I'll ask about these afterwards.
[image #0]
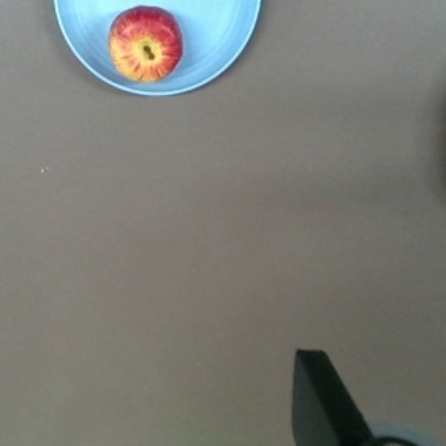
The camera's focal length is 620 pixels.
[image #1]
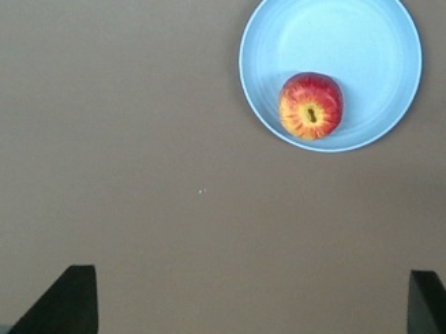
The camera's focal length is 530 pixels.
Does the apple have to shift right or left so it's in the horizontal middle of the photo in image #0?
Right.
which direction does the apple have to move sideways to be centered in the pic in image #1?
Left.
